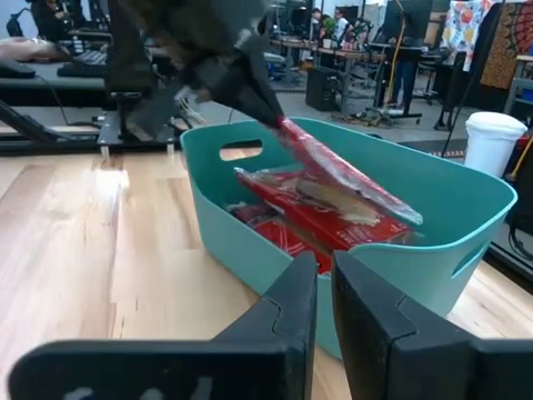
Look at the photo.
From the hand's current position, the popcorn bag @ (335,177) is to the right.
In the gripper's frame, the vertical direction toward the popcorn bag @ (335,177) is down.
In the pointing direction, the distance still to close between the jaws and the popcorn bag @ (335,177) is 0.20 m.
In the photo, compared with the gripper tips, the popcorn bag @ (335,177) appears higher.
